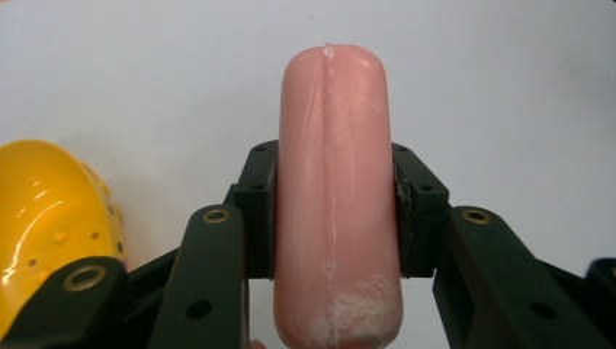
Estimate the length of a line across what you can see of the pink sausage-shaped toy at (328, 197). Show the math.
True size ~ 3.1 cm
Endpoints: (278, 197), (392, 197)
Size in pixels = 392 - 278 = 114 px
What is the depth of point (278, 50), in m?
0.286
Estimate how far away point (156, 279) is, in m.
0.071
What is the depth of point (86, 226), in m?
0.178
